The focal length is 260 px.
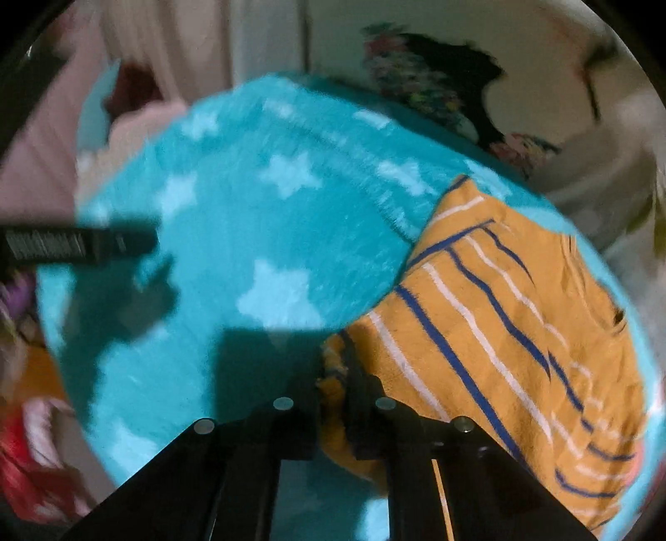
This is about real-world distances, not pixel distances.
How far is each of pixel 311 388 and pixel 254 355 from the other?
0.226 ft

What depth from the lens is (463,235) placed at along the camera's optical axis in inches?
5.81

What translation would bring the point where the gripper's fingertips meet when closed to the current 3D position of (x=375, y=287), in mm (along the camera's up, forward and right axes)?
(35, 36, 29)

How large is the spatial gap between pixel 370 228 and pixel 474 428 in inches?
5.95

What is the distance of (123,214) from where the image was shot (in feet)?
0.62

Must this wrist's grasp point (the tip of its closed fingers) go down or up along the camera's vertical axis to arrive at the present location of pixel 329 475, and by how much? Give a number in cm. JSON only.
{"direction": "down", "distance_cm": 7.4}

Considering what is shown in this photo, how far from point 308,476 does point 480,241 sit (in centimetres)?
18.0

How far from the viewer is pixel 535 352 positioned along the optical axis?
10.5cm

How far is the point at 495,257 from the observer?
13.7 centimetres

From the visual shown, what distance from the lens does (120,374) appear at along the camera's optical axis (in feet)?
0.43

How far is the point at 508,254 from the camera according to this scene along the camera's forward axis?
13.9cm

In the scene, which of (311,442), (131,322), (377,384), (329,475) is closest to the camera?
(311,442)

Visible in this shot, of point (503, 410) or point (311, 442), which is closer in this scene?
point (311, 442)

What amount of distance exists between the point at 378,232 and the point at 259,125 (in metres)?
0.18

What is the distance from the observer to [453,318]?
119 mm

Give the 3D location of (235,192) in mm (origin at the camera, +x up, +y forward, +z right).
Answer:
(78, 196, -79)

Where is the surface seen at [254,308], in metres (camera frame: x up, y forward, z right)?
(-0.015, 0.157, -0.048)

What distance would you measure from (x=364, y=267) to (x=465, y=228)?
76mm

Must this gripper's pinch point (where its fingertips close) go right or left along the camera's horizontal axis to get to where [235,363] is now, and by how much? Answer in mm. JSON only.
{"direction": "left", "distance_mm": 58}

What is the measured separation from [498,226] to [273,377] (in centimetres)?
18.7

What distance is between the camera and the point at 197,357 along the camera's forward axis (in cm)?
14.3

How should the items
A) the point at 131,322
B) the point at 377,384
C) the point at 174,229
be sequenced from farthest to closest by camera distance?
the point at 174,229 > the point at 131,322 > the point at 377,384

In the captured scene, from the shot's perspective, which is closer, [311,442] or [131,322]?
[311,442]

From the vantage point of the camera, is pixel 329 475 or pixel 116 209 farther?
pixel 116 209

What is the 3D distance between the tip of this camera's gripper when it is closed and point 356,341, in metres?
0.02

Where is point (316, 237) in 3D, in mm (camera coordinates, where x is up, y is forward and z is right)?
(34, 179, -9)

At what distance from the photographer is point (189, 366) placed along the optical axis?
5.50 inches
